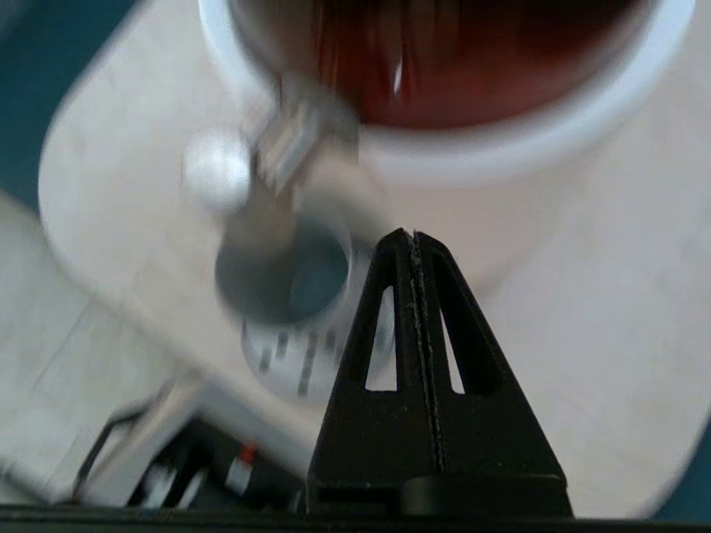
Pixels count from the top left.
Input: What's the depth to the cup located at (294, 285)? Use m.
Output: 0.245 m
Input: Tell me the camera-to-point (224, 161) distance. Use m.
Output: 0.147 m
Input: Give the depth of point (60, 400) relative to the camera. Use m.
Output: 1.279 m
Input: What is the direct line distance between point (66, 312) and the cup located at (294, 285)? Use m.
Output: 1.343 m
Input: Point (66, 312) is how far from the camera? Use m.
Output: 1.338 m
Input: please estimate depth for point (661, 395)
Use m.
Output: 0.334 m
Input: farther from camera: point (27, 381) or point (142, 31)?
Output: Point (27, 381)
